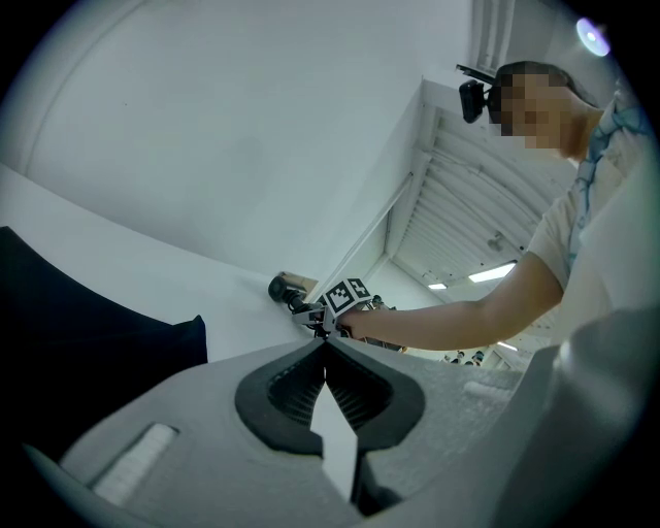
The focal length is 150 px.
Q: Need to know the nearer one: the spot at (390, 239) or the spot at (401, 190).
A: The spot at (401, 190).
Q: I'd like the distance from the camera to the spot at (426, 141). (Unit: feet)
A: 3.6 feet.
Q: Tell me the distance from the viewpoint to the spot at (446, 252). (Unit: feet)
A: 8.8 feet.
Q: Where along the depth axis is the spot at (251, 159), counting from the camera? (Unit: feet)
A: 1.3 feet.
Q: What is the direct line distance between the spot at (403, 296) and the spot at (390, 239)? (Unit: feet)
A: 6.2 feet.
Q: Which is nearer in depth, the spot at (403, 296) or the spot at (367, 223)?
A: The spot at (367, 223).
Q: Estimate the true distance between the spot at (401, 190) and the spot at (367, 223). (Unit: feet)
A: 2.1 feet.
